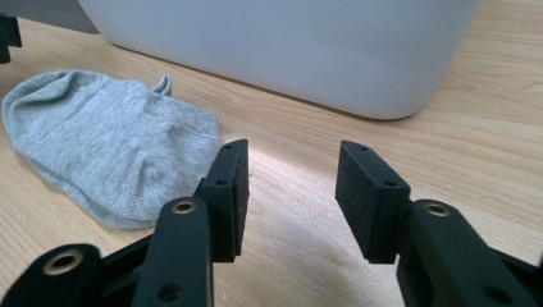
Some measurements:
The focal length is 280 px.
[request] Which is nearest the camera out of pixel (24, 243) and pixel (516, 39)?
[reply] pixel (24, 243)
[request] Find the distance between pixel (254, 276) and the camera.
[reply] 12 cm
[request] Can you estimate how far pixel (24, 243) is from pixel (516, 39)?
[reply] 34 cm
[request] Pixel (237, 164) and pixel (286, 285): which is further from the camera?
[reply] pixel (286, 285)
[request] At what distance from the camera does pixel (283, 39) appear?
[reply] 15 cm
[request] Report the depth value at pixel (292, 99).
[reply] 18 cm
